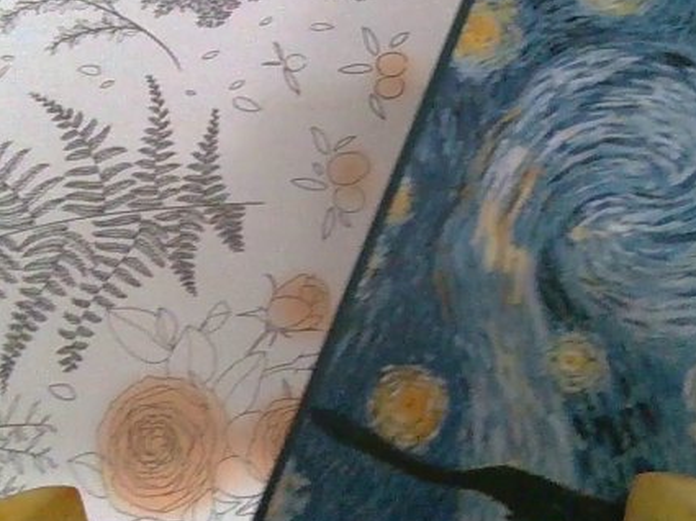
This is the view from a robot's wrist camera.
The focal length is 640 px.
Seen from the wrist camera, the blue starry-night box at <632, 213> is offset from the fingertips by 4.6 cm right.
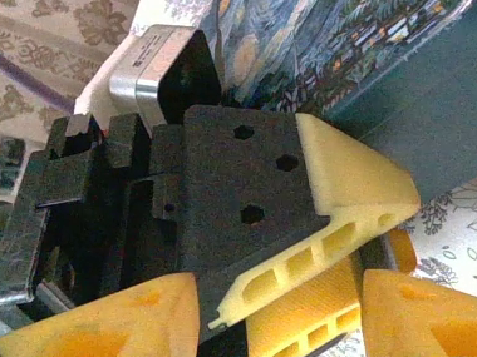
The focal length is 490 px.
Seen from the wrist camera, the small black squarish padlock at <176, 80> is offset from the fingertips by 3.7 cm left.
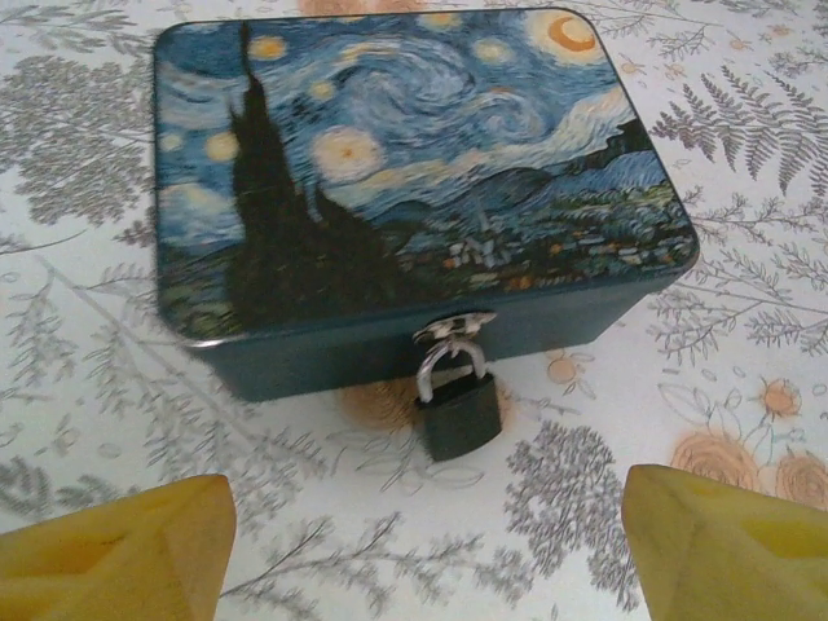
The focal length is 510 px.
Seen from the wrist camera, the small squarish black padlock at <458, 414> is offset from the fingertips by 1.3 cm right.
